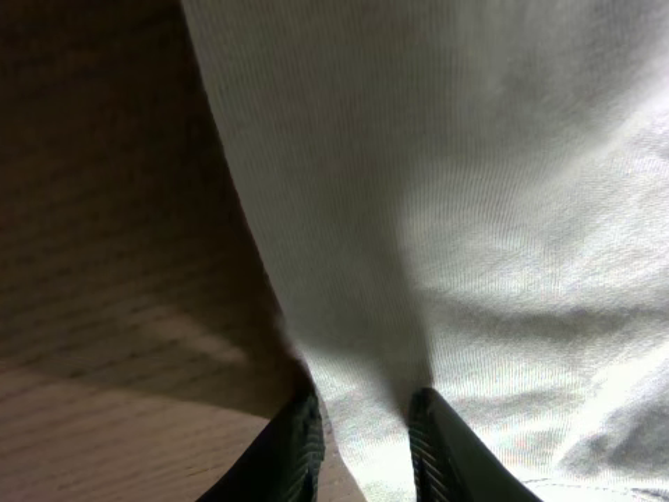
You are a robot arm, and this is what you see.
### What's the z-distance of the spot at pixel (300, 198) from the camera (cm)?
about 7.1cm

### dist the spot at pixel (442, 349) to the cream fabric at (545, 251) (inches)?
about 1.1in

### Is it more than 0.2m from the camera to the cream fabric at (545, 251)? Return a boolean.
false

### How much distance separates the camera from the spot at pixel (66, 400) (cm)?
about 8.8cm

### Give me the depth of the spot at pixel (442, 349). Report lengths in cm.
about 8.8cm

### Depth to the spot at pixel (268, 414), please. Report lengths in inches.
about 3.8in

